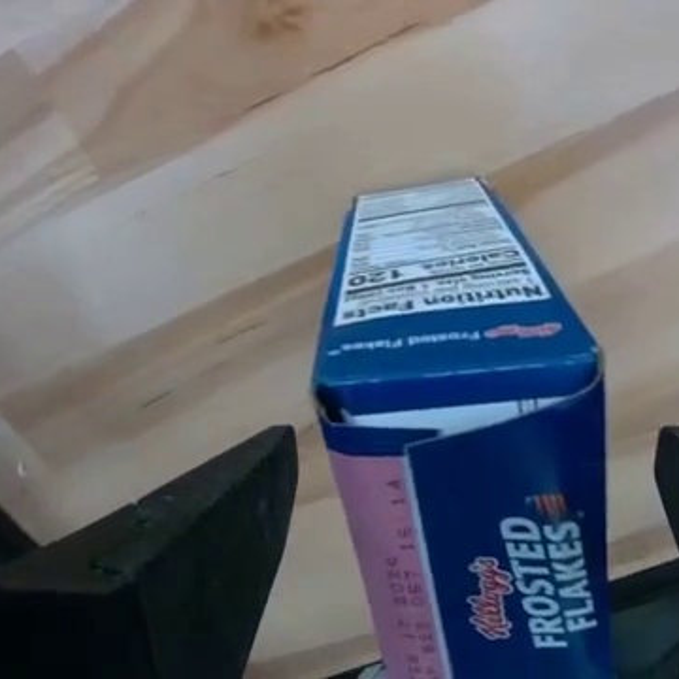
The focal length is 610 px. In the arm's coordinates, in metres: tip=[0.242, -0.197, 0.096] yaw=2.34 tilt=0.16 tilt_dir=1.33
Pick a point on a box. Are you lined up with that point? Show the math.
Box: at (459, 364)
Going straight down, the gripper lands at: (480, 451)
Offset right in the picture ~ -0.005 m
Offset up in the picture ~ 0.026 m
Picture right, in the arm's axes = (cos(yaw), sin(yaw)) = (cos(2.34), sin(2.34)) = (-0.696, 0.718)
Picture up, in the arm's axes = (-sin(yaw), cos(yaw)) = (-0.718, -0.696)
Move = offset right * picture right + offset up * picture up = -0.005 * (-0.696, 0.718) + 0.026 * (-0.718, -0.696) = (-0.015, -0.022) m
Target = tip + move = (0.242, -0.197) + (-0.015, -0.022) = (0.227, -0.219) m
Length of the move = sqrt((-0.015)**2 + (-0.022)**2) = 0.027 m
Lined up (within 0.02 m)? 0.027 >= 0.02, so no
